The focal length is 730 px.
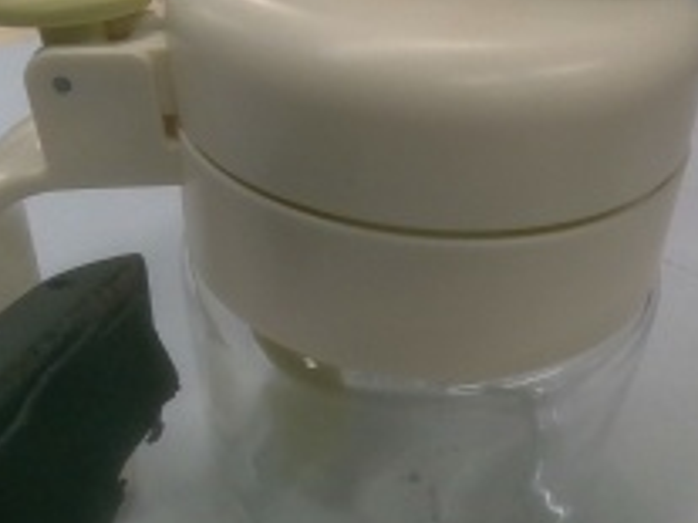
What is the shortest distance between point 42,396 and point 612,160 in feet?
0.22

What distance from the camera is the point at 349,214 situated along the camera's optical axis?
0.288 feet

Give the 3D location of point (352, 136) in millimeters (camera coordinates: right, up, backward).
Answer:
(1, 14, -83)

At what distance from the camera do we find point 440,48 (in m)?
0.08

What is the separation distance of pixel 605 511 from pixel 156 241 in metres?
0.15

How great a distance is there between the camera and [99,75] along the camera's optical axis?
3.87 inches

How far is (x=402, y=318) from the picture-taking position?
94mm

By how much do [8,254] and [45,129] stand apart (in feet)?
0.08

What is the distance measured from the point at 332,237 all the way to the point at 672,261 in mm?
178

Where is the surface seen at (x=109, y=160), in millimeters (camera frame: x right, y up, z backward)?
(-33, 14, -105)

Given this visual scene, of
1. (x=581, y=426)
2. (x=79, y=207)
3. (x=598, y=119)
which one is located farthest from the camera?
(x=79, y=207)

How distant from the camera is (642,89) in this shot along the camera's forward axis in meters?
0.08

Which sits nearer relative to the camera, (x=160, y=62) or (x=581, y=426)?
(x=160, y=62)

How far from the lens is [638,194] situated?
9.2cm

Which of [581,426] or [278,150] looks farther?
[581,426]

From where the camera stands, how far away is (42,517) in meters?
0.07

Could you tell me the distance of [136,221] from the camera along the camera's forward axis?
24.3 cm

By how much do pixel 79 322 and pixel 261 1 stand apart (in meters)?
0.04

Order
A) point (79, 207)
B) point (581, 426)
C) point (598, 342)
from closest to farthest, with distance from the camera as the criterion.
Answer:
1. point (598, 342)
2. point (581, 426)
3. point (79, 207)

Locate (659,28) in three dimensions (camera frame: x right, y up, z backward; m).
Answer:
(0.038, 0.029, -0.086)

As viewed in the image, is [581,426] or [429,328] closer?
[429,328]

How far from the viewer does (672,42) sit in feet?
0.28

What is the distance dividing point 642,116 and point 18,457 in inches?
2.97
